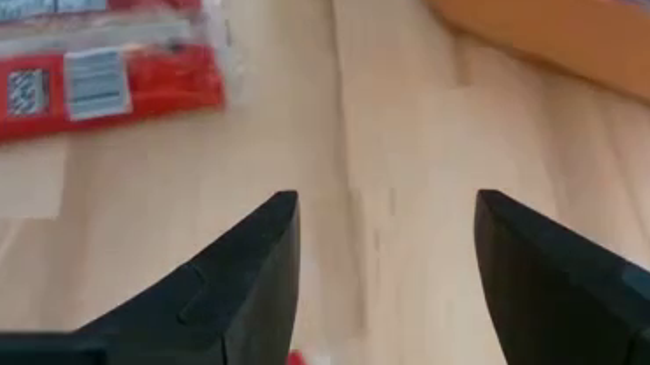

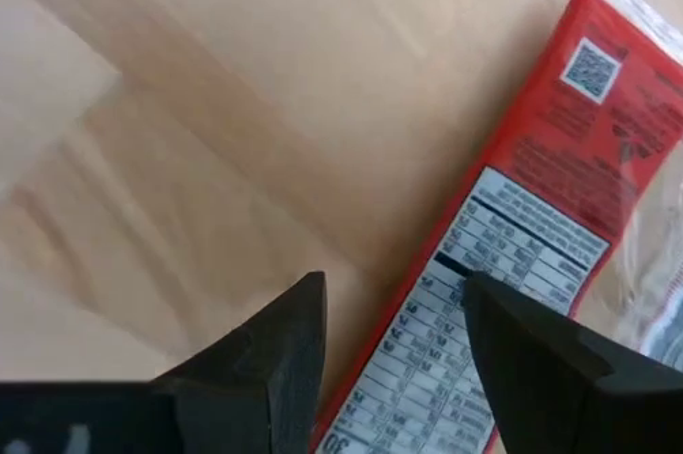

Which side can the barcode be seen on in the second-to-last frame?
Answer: Left.
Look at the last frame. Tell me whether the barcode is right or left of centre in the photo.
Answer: Right.
